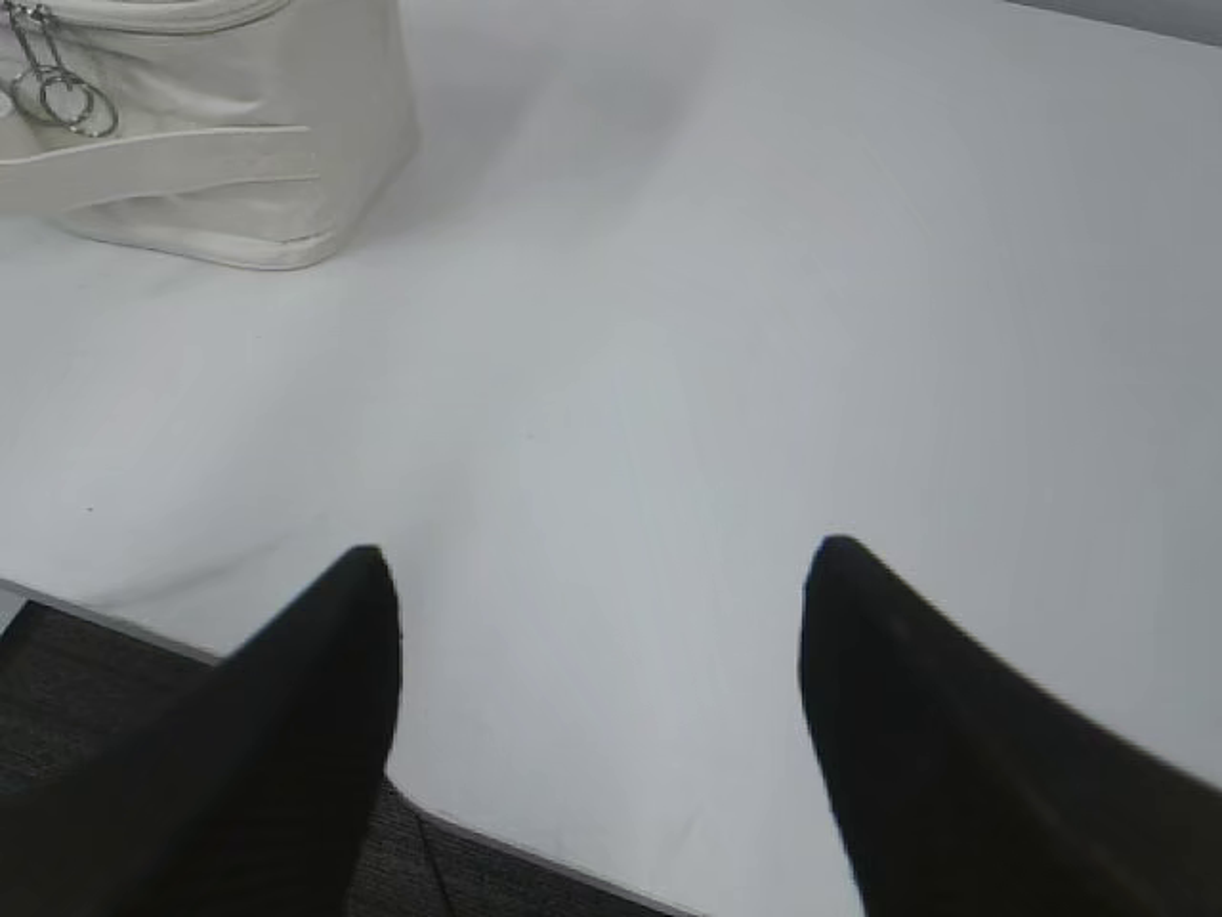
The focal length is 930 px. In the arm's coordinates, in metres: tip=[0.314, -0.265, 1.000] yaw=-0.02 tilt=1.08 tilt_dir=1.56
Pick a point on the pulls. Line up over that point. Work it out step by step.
Pulls: at (58, 86)
Where the gripper would land: below the image
Gap right in the image ≈ -0.219 m
Gap up in the image ≈ 0.296 m
Image right, in the arm's axes = (cos(yaw), sin(yaw)) = (cos(-0.02), sin(-0.02)) = (1.000, -0.020)
Image up, in the arm's axes = (-sin(yaw), cos(yaw)) = (0.020, 1.000)
Move = gap right × image right + gap up × image up = -0.219 × (1.000, -0.020) + 0.296 × (0.020, 1.000) = (-0.213, 0.300) m
Target = tip + move = (0.314, -0.265) + (-0.213, 0.300) = (0.101, 0.035) m
Distance to move = √((-0.213)² + 0.300²) = 0.368 m
Already lined up (within 0.02 m)? 0.368 ≥ 0.02, so no
